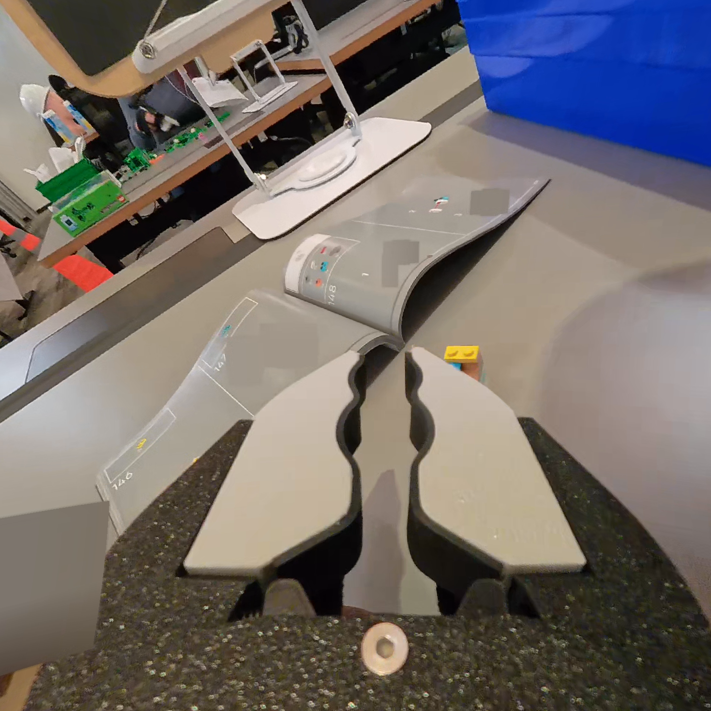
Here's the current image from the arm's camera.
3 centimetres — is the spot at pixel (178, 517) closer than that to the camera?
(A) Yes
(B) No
B
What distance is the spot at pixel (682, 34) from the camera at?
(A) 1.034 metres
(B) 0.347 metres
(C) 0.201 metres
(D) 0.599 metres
C
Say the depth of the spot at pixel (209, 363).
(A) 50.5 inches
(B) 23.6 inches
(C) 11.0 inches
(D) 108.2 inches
C
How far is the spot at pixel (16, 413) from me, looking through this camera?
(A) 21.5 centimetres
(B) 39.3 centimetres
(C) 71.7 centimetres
B
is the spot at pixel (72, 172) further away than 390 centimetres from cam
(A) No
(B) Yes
A
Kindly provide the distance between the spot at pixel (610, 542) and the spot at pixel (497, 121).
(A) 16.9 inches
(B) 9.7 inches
A
